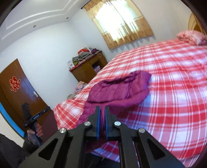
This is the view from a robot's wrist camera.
pixel [138, 122] vs pixel [45, 30] farther: Pixel [45, 30]
range to pixel [54, 145]: 0.05 meters
depth separation pixel [121, 127] to pixel [110, 58]: 2.75 meters
distance camera to pixel [65, 73]: 2.29 meters
